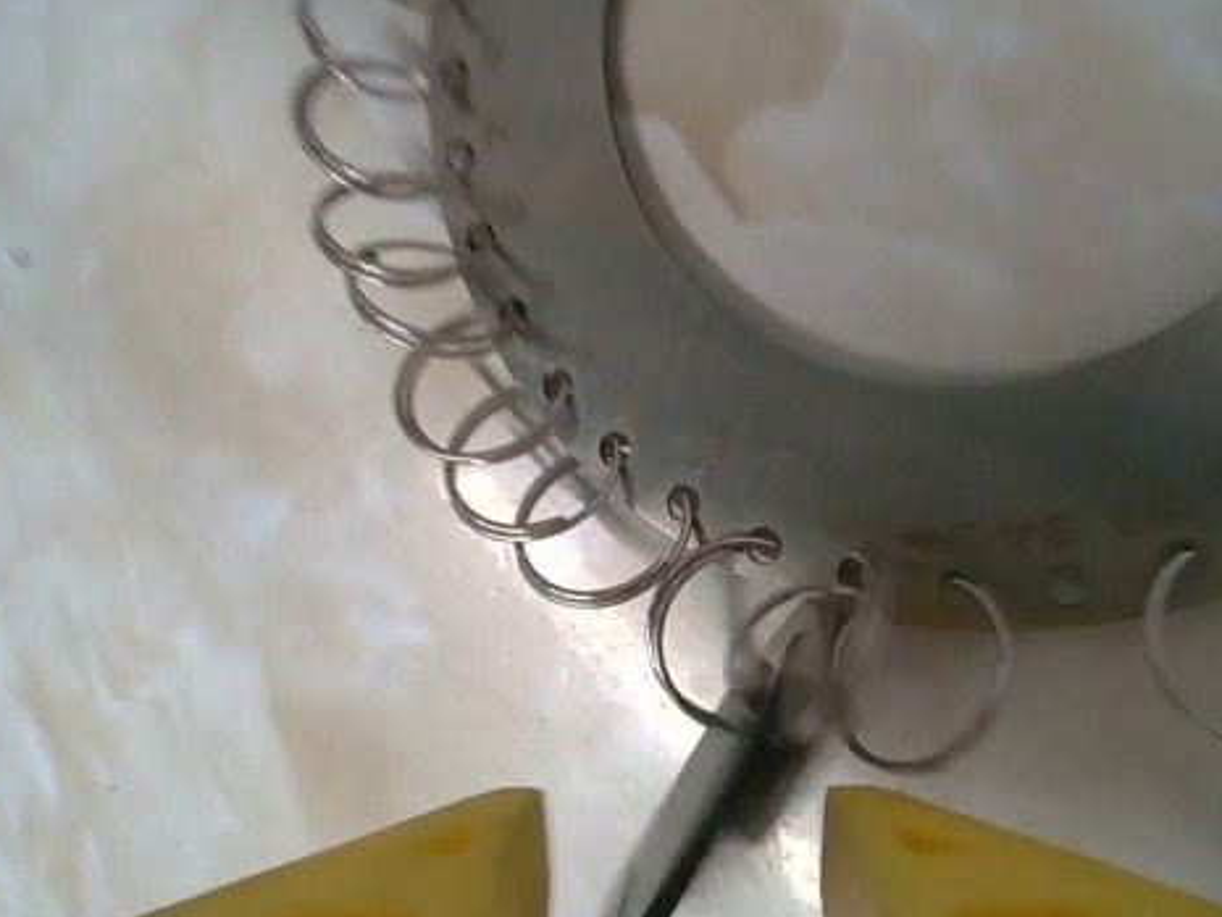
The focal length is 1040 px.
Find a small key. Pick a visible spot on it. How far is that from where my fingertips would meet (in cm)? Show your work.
Where the fingertips would meet: at (688, 838), depth: about 9.3 cm
Small key: at (737, 779), depth: about 13.0 cm
Ahead = object depth - fingertip depth = 13.0 - 9.3 = 3.7 cm
Right of the fingertips: about 0.6 cm
Down from the fingertips: about 0.6 cm
Total distance = sqrt(ahead^2 + right^2 + down^2) = sqrt(3.7^2 + 0.6^2 + 0.6^2) = 3.8 cm
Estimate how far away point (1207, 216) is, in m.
0.107
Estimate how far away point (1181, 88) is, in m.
0.107
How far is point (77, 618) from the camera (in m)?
0.177
